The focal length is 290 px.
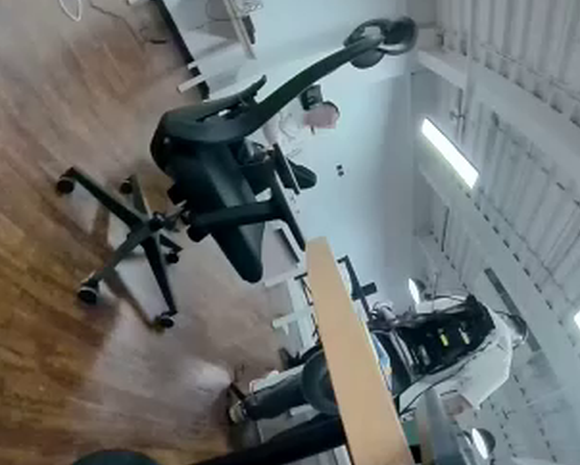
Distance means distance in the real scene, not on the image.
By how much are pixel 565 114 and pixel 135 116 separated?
3.36 metres

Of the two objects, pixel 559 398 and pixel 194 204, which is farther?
pixel 559 398

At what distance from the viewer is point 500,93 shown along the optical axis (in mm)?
2461

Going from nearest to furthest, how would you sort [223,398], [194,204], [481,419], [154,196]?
[194,204] < [223,398] < [154,196] < [481,419]

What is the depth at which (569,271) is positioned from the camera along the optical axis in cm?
220.2

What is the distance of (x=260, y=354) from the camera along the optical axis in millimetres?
2054

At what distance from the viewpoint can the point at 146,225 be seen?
109.5 centimetres

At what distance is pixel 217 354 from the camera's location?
1.57m

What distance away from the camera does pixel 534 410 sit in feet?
9.29

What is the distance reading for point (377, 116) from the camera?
15.304 feet

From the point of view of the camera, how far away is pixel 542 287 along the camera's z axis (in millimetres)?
2720

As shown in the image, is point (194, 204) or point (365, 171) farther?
point (365, 171)

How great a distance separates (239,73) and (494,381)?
4.42 m

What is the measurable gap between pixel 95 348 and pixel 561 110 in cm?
356.8

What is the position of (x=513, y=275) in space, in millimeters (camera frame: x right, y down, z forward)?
(2964, 404, 3171)

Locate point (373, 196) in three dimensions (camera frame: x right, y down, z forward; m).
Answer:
(1.559, -0.724, 5.556)

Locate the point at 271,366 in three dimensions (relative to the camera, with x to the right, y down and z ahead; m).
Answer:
(-0.174, 1.020, 2.114)

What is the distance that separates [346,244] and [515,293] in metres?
3.57

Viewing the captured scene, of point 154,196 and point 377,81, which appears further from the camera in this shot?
point 377,81

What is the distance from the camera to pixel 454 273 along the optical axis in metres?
4.90

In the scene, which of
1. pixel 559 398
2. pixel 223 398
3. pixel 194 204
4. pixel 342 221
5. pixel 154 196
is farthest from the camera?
pixel 342 221

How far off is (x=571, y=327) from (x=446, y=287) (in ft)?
8.73

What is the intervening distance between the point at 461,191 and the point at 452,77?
190.3 centimetres
